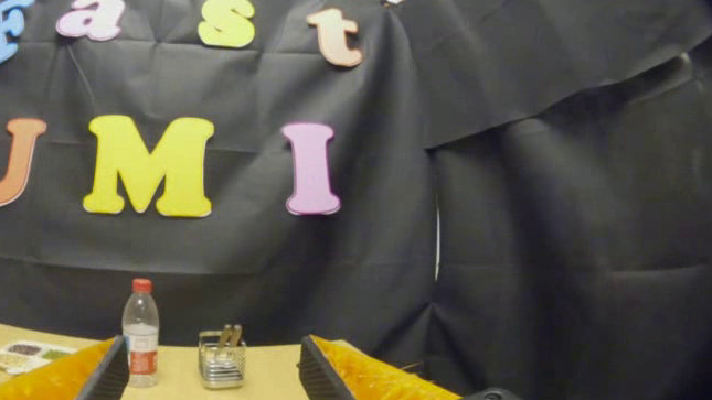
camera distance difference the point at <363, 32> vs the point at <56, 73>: 52 centimeters
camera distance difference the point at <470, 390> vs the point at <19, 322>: 33 centimeters
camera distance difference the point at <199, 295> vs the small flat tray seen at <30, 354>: 46 centimeters
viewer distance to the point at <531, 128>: 84 centimeters
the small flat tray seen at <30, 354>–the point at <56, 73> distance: 91 centimeters
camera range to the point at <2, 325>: 48 centimeters
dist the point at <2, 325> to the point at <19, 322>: 9 centimeters
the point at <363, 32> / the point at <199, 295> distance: 119 centimeters
